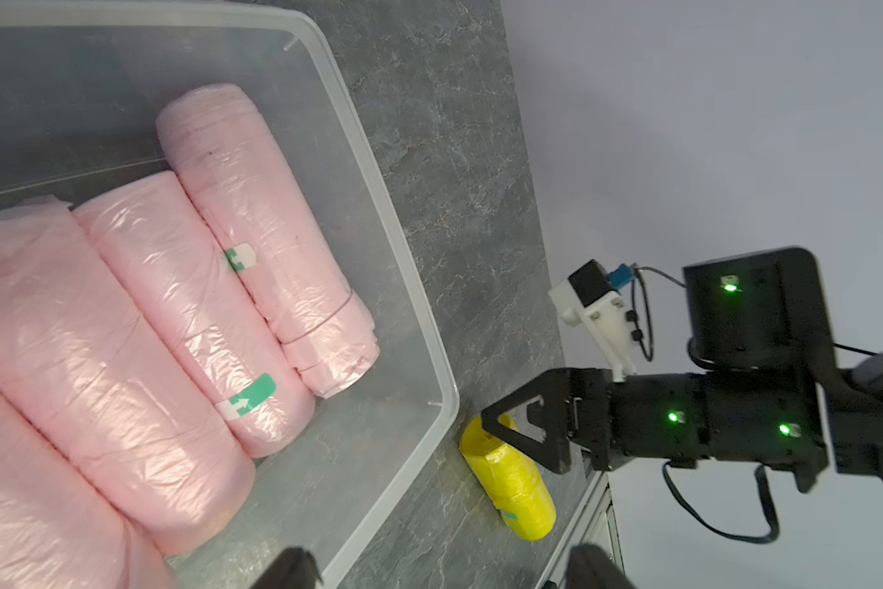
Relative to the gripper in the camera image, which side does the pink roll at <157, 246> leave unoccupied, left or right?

right

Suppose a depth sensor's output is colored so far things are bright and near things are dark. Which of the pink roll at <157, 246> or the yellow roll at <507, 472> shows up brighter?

the yellow roll

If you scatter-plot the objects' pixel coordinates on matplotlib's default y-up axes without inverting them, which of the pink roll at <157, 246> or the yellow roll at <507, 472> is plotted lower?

the pink roll

